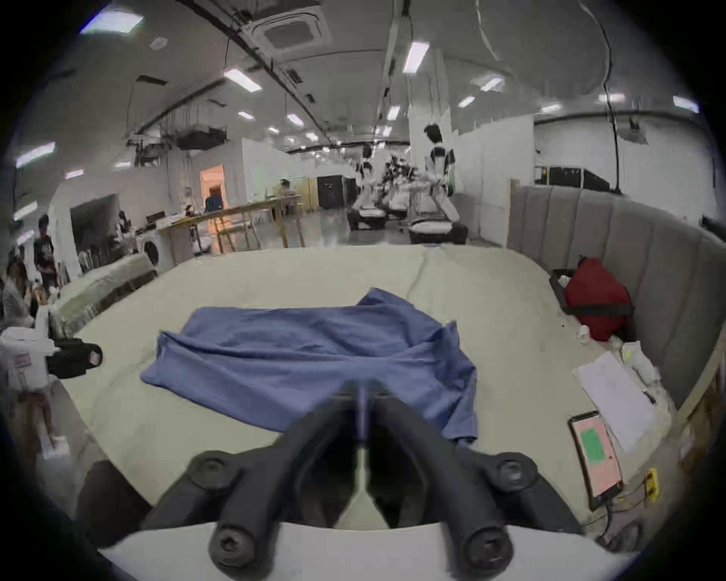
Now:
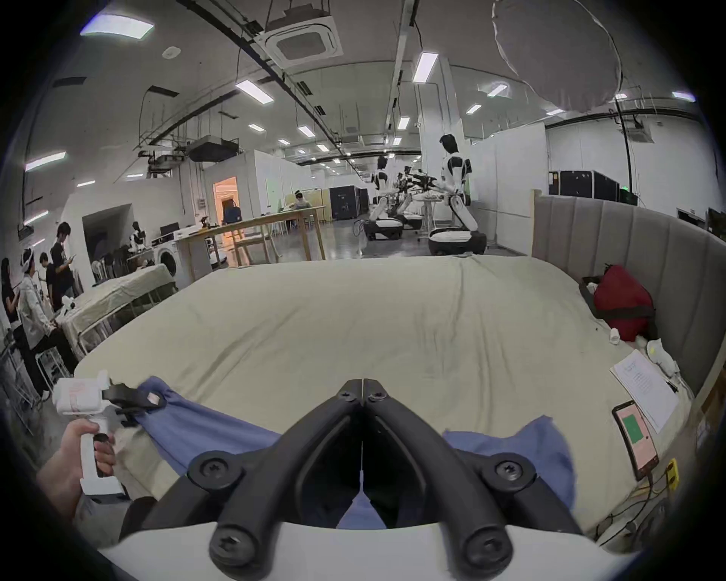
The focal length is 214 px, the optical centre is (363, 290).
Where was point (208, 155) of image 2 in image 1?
[195, 143]
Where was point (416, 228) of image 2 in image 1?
[400, 219]
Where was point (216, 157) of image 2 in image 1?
[204, 145]
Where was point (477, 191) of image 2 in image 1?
[463, 183]
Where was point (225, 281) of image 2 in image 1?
[201, 269]
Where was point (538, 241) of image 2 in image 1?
[513, 231]
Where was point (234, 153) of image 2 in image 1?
[222, 141]
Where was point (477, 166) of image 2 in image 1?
[463, 157]
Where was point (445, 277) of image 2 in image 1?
[406, 265]
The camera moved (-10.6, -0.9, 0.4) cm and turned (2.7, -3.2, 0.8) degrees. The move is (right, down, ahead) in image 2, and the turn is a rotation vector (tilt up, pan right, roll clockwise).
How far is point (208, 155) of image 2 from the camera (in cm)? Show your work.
Same point in image 1: (195, 143)
Lens distortion: too large to triangulate
Depth ~ 464.9 cm
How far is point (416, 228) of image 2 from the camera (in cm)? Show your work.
Same point in image 1: (400, 219)
Lens distortion: small
Without the rotation = (400, 219) rotated by (-2.7, 3.2, -0.8) degrees = (411, 229)
Parallax in x = 411 - 416 = -5 px, too small to triangulate
Depth ~ 464.8 cm
